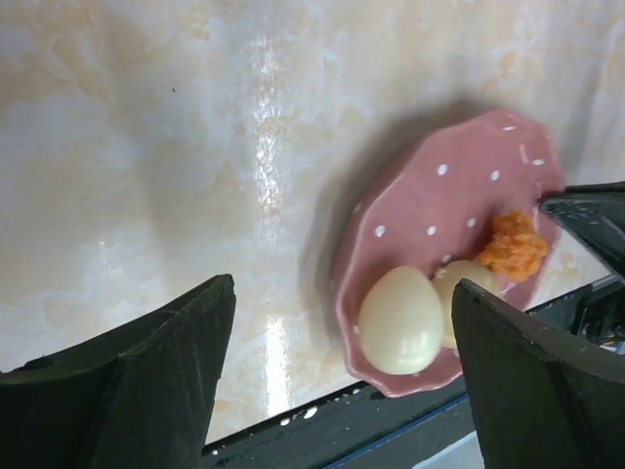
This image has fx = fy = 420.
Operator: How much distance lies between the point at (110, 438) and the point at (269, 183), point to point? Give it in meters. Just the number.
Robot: 0.142
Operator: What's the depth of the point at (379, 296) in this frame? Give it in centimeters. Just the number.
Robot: 22.7
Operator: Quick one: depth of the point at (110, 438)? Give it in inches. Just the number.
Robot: 2.9
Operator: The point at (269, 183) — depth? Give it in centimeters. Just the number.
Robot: 20.3
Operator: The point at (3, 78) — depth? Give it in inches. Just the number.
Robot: 5.6
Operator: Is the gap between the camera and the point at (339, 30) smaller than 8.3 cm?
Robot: No.
